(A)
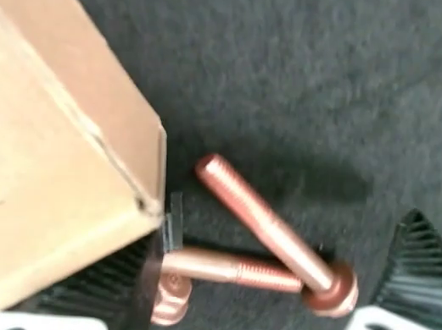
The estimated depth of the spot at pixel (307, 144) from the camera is 5.0 in.
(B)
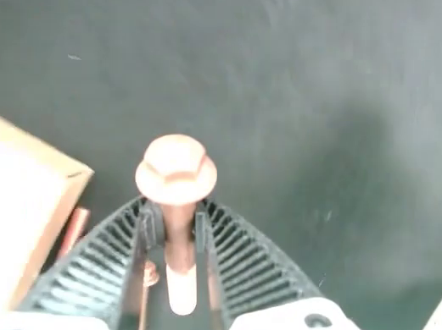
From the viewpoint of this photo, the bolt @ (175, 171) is 4.3 in away.
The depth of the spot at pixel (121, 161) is 10.4 in.
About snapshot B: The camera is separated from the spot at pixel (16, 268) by 10.5 in.
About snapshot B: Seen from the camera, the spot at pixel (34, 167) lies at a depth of 10.6 in.
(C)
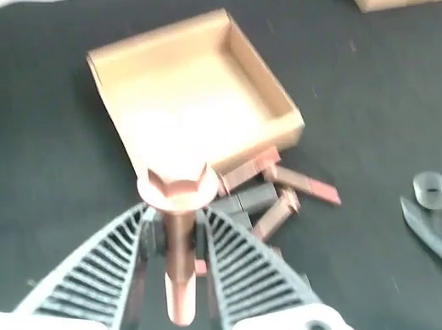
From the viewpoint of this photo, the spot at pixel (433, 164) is 15.4 in away.
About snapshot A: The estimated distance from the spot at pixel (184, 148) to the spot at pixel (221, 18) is 1.7 in.
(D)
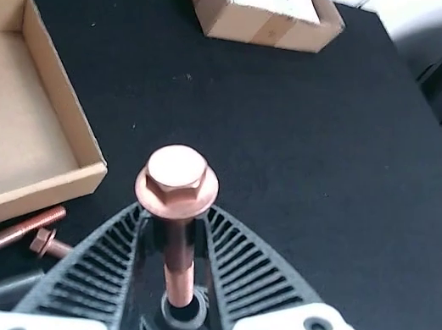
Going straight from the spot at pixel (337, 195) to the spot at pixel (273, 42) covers 10.3 in.
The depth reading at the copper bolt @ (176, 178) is 4.2 in.
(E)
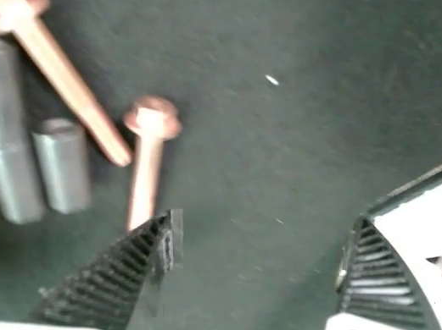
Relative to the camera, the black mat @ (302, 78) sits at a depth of 6.8 in.
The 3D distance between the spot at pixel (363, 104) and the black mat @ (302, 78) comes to 1.4 in.
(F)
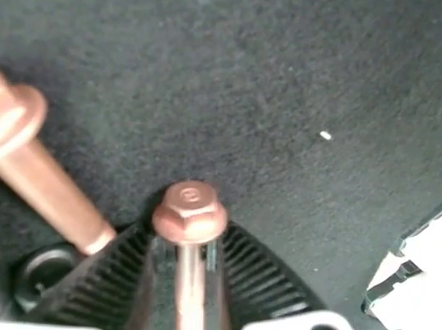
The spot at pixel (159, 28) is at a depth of 3.6 in.
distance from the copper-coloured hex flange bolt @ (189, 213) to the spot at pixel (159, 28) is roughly 2.0 in
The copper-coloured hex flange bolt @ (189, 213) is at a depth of 4.3 in.
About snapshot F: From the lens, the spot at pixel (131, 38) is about 3.6 in away.
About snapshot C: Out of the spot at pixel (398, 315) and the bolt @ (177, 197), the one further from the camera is the spot at pixel (398, 315).
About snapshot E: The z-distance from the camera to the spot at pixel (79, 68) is 6.2 in.
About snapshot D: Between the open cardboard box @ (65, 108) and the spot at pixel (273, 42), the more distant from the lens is the spot at pixel (273, 42).
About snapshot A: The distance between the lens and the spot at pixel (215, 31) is 4.4 in.
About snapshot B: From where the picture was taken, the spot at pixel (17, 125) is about 10.7 in away.
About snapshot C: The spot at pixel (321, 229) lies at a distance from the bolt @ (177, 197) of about 10.9 in.
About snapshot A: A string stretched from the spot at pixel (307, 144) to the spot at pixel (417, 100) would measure 1.4 in.
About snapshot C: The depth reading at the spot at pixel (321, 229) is 14.2 in.
